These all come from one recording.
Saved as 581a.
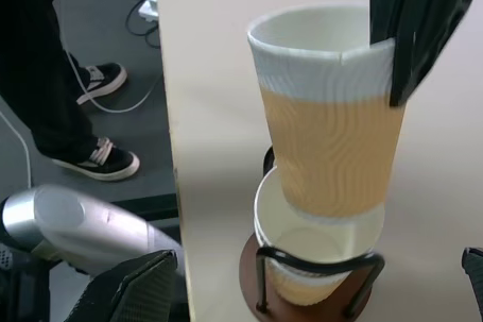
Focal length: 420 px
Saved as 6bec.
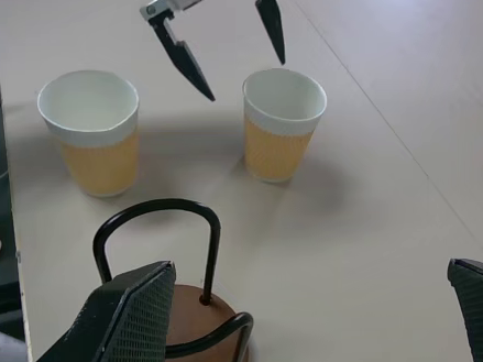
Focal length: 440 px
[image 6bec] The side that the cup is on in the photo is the left.
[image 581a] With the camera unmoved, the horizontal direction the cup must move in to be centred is left.
